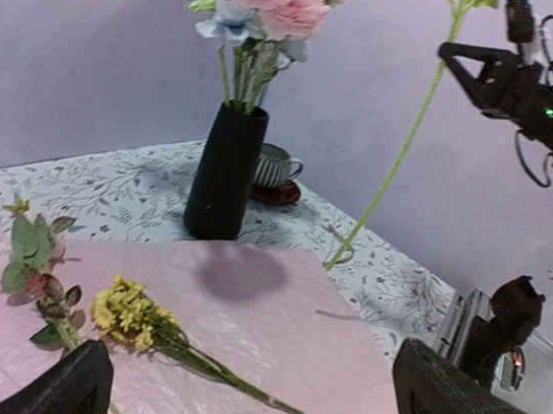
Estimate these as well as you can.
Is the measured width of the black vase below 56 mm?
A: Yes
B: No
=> B: No
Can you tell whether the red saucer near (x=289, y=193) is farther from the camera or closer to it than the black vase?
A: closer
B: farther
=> B: farther
